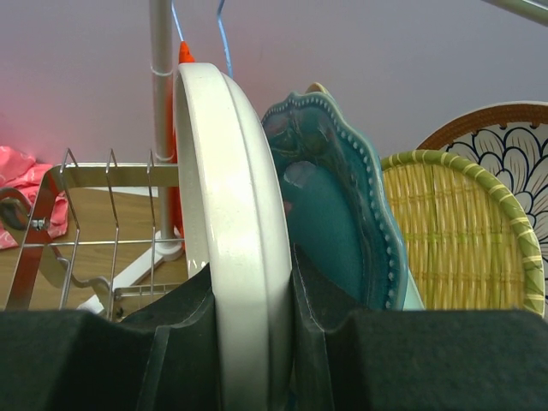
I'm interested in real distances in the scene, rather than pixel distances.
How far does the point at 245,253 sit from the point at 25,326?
0.064m

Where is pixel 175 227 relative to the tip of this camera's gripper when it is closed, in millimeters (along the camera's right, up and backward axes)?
(-169, -15, -437)

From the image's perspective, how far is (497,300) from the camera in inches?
7.40

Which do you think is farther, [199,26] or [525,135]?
[199,26]

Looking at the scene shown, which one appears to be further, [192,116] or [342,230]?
[342,230]

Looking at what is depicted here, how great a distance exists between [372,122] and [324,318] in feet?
1.944

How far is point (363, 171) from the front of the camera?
0.404ft

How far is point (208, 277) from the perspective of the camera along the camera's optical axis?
0.102 meters

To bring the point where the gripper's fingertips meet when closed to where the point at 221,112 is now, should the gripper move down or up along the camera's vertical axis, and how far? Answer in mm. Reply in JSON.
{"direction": "up", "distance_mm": 51}

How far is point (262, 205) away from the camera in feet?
0.334

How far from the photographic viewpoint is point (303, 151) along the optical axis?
0.550ft

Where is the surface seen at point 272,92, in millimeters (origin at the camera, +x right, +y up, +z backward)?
(-6, 192, -561)

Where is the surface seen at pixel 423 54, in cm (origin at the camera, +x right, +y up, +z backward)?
(22.6, 23.5, -51.1)

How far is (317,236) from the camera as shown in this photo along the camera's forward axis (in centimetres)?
15.2

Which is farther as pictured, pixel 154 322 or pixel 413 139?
pixel 413 139

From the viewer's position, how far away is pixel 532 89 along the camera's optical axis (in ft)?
1.844

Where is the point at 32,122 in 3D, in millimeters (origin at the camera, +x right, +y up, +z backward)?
(-444, 154, -606)

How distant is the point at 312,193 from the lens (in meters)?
0.160

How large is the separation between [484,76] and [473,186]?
0.447 m

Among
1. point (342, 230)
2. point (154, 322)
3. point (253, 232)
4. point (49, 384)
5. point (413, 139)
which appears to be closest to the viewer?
point (49, 384)

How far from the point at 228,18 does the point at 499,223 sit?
1.436 feet

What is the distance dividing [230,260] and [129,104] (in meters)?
0.575

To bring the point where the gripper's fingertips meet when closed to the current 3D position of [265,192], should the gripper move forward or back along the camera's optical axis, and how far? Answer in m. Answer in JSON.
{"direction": "back", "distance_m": 0.045}

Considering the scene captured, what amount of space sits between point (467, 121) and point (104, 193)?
66.8 centimetres

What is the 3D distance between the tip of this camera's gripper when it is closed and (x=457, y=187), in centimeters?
14.4

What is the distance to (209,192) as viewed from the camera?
0.318ft

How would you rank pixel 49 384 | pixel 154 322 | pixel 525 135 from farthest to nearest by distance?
pixel 525 135 > pixel 154 322 > pixel 49 384
